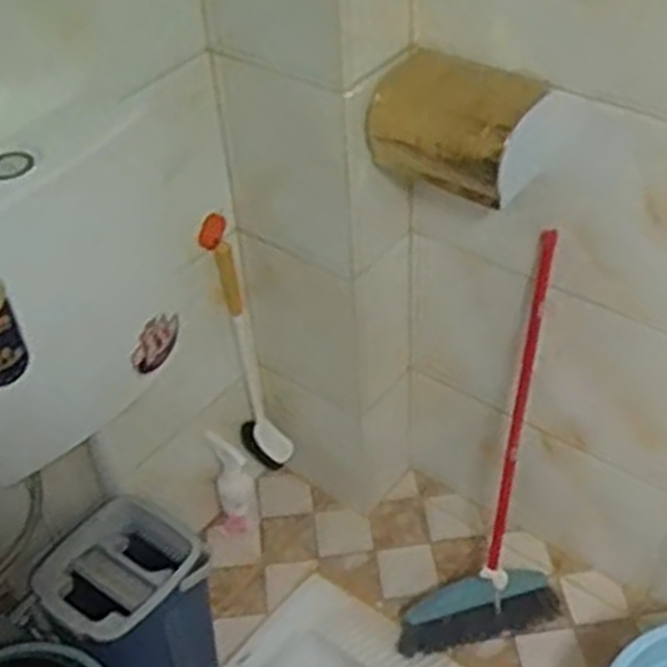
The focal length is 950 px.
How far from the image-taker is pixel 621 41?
112.7cm

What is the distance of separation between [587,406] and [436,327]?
0.951ft

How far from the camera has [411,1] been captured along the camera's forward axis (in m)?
1.26

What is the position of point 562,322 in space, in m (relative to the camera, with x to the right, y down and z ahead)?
(0.334, -0.014, 1.389)

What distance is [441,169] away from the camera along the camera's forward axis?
4.071 ft

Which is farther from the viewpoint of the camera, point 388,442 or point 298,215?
point 388,442

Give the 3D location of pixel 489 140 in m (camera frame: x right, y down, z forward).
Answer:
(0.192, -0.233, 1.187)

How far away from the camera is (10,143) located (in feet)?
3.73

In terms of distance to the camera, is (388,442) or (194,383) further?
(388,442)

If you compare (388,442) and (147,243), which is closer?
(147,243)

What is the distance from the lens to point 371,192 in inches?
53.30

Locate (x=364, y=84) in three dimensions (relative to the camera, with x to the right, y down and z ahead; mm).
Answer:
(41, -319, 1256)

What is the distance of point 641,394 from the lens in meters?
1.38

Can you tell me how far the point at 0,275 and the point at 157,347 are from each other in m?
0.28

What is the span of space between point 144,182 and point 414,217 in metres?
0.40

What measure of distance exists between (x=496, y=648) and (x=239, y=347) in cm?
67.7

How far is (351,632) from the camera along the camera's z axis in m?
1.64

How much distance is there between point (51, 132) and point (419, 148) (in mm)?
451

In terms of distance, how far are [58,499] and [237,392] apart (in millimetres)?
396

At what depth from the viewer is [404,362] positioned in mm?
1645

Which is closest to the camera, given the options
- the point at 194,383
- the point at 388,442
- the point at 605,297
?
the point at 605,297

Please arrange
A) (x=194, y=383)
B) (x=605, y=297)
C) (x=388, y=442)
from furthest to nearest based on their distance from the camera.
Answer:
(x=388, y=442) → (x=194, y=383) → (x=605, y=297)

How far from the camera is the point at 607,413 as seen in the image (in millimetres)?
1436
